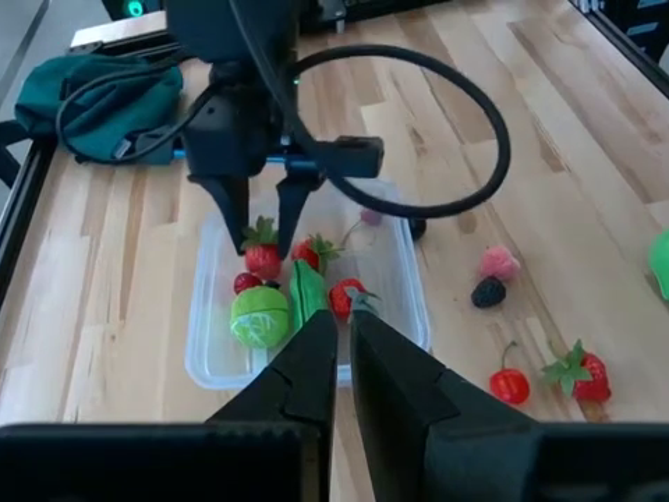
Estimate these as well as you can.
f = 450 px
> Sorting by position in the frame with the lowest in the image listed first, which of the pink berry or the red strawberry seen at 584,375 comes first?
the red strawberry
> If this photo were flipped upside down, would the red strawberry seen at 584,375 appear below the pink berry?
no
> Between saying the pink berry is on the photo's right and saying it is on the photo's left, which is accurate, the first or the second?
the first
